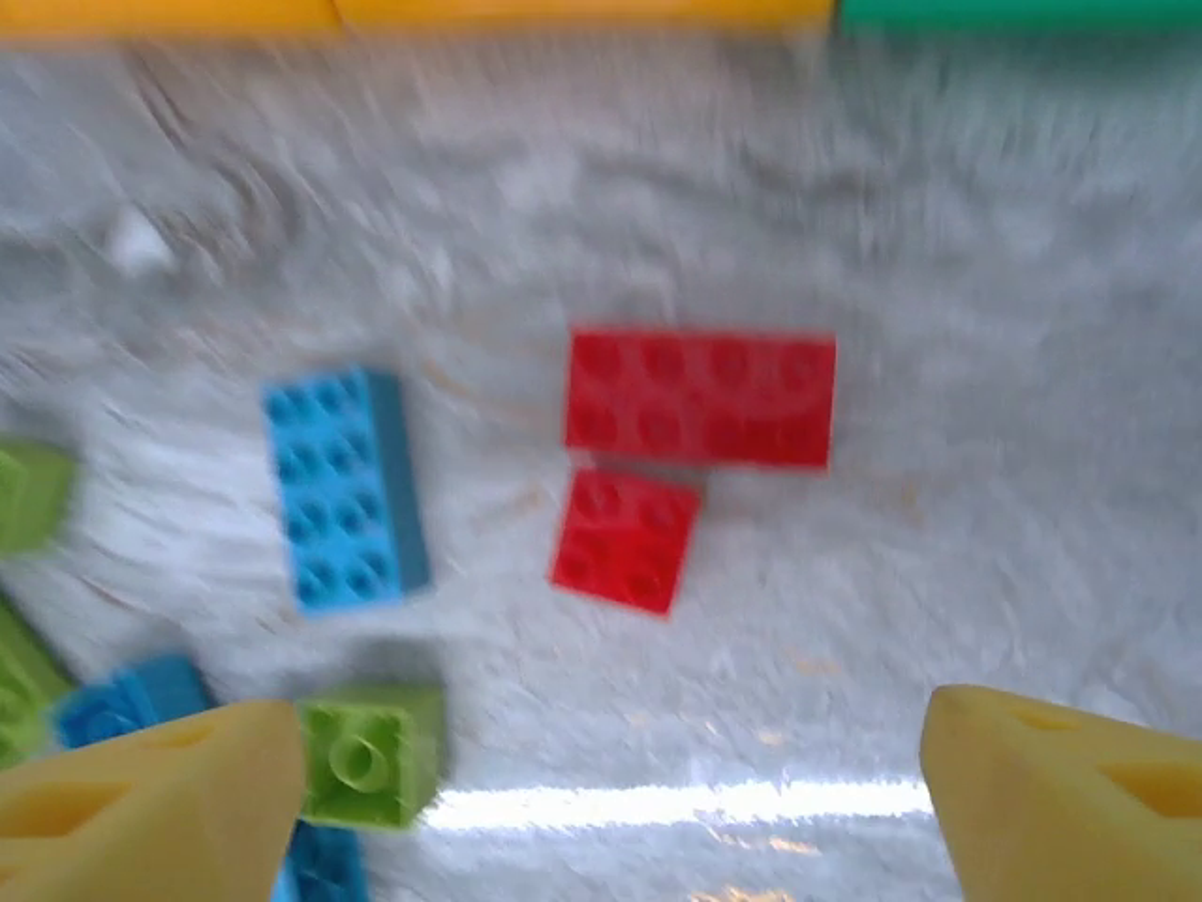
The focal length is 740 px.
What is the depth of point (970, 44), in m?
0.180
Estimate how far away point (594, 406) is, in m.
0.179
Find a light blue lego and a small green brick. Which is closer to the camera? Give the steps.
Light blue lego: pixel (340, 440), depth ≈ 19.2 cm
Small green brick: pixel (34, 470), depth ≈ 22.1 cm
Comparison: 19.2 < 22.1
Closer: light blue lego
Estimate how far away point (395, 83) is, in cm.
21.3
